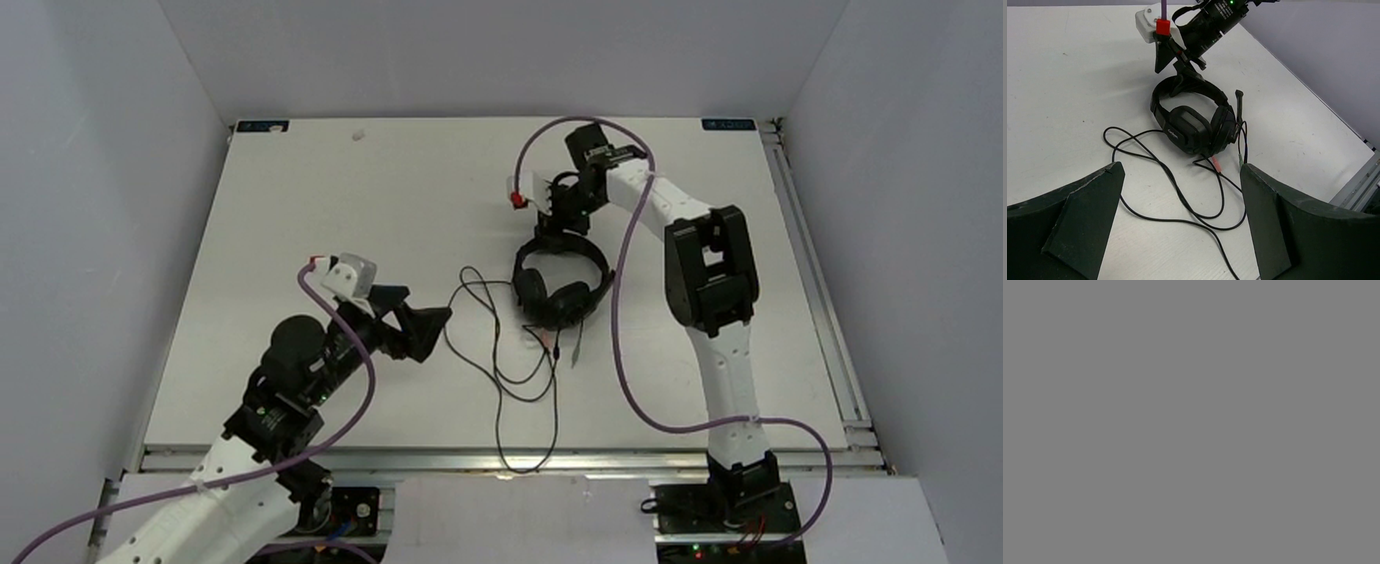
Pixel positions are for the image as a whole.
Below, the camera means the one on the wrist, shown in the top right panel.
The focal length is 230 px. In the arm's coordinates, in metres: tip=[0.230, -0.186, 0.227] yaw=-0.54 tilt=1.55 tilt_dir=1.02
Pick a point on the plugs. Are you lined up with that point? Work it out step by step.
Plugs: pixel (1217, 166)
Where the gripper would land if it went straight down: (1135, 246)
Offset right in the image: about 0.125 m
Offset up in the image: about 0.145 m
Image right, in the arm's axes = (cos(yaw), sin(yaw)) = (cos(-0.54), sin(-0.54)) = (0.858, -0.514)
Image up, in the arm's axes = (-sin(yaw), cos(yaw)) = (0.514, 0.858)
Move = offset right * image right + offset up * image up = 0.125 * (0.858, -0.514) + 0.145 * (0.514, 0.858) = (0.182, 0.060) m
Target = tip + move = (0.230, -0.186) + (0.182, 0.060) = (0.412, -0.126) m
Distance to move = sqrt(0.182^2 + 0.060^2) = 0.192 m
Lined up (within 0.02 m)? 0.192 >= 0.02, so no
